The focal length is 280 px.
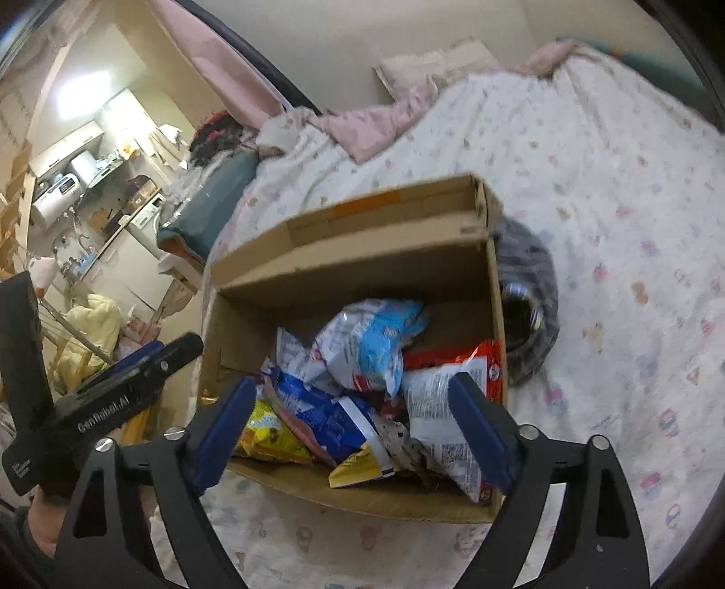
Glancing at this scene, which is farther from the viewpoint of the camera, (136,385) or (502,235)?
(502,235)

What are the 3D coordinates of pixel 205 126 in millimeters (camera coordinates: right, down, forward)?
(-576, -695, 835)

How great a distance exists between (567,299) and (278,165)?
65.2 cm

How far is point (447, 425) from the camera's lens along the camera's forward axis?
5.41 inches

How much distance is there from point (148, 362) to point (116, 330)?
7.366 ft

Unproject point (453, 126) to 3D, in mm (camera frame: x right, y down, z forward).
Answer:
(233, -398, 514)

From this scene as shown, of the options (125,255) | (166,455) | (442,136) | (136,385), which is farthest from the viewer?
(125,255)

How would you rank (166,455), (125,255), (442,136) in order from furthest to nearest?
(125,255), (442,136), (166,455)

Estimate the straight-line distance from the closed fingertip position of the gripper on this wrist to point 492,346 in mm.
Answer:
78

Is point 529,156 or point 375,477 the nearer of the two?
point 375,477

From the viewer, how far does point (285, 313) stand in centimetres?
33.2

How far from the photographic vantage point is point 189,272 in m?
0.887

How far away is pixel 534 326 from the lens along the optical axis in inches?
7.45

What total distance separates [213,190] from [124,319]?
6.268 feet

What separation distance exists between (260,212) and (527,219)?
501mm

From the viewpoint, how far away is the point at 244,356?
31.4 cm

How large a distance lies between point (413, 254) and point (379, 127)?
67.7 centimetres

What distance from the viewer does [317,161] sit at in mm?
672

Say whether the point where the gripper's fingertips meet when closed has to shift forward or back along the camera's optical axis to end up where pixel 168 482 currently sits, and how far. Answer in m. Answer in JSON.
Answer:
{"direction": "back", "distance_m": 0.079}

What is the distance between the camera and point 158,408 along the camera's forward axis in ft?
4.238

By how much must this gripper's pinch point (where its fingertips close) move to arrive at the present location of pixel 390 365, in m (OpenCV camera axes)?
(0.026, 0.008, 0.060)

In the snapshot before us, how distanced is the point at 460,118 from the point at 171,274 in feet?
3.584

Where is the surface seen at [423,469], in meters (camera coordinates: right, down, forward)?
(0.052, 0.121, 0.171)

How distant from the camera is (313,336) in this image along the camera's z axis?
328mm

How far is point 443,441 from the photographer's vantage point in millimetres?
136

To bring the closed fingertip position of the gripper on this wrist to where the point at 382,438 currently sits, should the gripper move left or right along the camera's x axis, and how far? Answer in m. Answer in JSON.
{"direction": "right", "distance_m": 0.021}

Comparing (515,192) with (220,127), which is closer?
(515,192)
